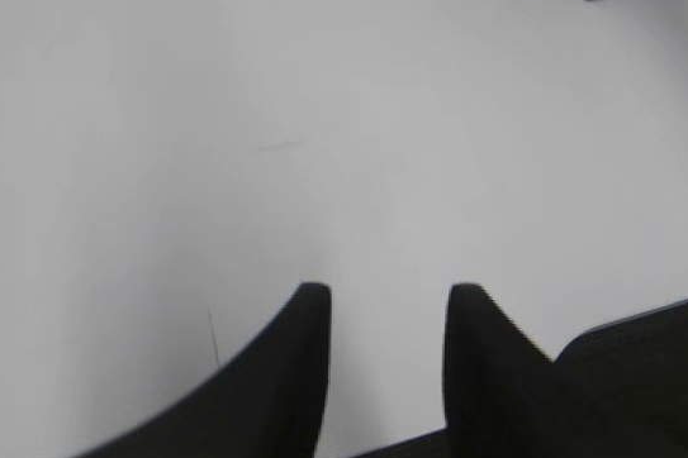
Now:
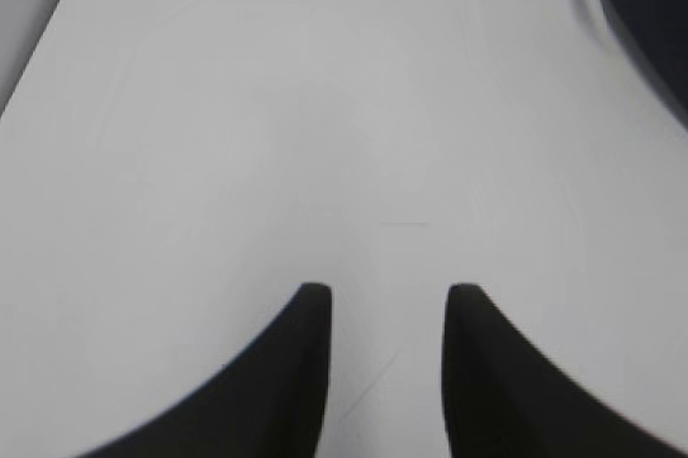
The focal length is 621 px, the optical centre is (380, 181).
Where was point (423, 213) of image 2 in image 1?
[303, 132]
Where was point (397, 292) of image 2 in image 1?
[293, 225]
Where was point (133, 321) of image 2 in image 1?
[7, 330]
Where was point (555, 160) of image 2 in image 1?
[429, 42]
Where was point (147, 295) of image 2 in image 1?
[14, 296]
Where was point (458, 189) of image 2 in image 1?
[334, 97]
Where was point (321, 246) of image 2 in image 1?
[199, 194]
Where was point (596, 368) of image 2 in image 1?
[504, 253]
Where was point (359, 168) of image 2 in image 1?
[222, 96]
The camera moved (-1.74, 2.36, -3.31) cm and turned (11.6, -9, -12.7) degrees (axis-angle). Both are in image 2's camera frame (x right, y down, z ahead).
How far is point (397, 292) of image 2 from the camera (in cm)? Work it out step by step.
Match in image 1: (293, 225)
Lens distortion: small
With the camera's turn undone = (293, 225) rotated by (-11.6, 9, 12.7) degrees = (368, 343)
Disparity in y = 343 - 292 = 51 px
Pixels from centre = 343 - 181 = 162 px
Depth = (focal length * move down - pixels from centre * move ahead) / disparity = (621 * 2.36 - 162 * (-3.31)) / 51 = (1465.56 - (-536.22)) / 51 = 2001.78 / 51 = 39.3 cm
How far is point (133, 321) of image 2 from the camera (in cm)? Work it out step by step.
Match in image 1: (7, 330)
Lens distortion: small
With the camera's turn undone = (7, 330) rotated by (-11.6, 9, 12.7) degrees = (77, 376)
Disparity in x = 77 - 133 = -56 px
Pixels from centre = 77 - 380 = -303 px
Depth = (focal length * move right - pixels from centre * move ahead) / disparity = (621 * (-1.74) - (-303) * (-3.31)) / (-56) = (-1080.54 - 1002.93) / (-56) = -2083.47 / (-56) = 37.2 cm
